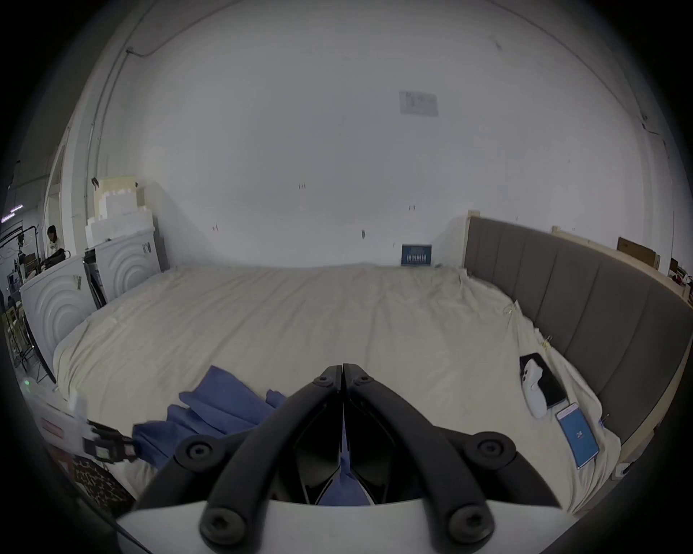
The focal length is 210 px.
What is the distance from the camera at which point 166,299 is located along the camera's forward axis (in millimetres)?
712

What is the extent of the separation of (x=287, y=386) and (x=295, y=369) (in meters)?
0.05

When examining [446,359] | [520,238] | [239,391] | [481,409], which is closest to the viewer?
[481,409]

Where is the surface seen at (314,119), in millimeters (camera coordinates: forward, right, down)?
(924, -180, -887)

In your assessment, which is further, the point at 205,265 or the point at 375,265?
the point at 205,265

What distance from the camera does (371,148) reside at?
3.167 feet

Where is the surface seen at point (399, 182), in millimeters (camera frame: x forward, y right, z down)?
(1018, 288, -517)

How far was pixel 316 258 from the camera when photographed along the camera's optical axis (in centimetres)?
120.0

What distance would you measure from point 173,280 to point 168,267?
617 millimetres

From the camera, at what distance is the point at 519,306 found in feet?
1.74

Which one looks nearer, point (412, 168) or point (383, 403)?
point (383, 403)

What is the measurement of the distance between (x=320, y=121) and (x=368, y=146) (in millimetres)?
315

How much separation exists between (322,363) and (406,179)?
1001mm

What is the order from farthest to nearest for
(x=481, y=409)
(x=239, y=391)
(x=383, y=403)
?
1. (x=239, y=391)
2. (x=481, y=409)
3. (x=383, y=403)

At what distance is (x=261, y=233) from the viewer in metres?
1.17

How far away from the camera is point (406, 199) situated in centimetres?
104.7

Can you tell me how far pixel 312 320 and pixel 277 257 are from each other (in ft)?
2.41

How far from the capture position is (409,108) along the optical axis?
0.86m

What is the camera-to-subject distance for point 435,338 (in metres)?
0.50

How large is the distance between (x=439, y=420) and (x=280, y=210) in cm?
119.4

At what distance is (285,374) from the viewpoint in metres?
0.41

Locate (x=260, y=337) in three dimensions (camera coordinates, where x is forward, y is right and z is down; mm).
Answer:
(523, -239, 167)

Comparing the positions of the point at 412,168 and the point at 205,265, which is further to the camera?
the point at 205,265
